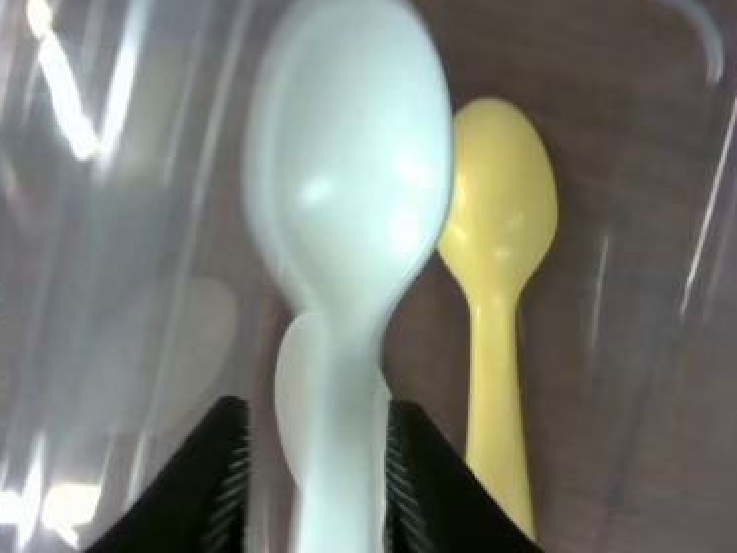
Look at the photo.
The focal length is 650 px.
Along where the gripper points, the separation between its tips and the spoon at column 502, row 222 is 7.8 cm.
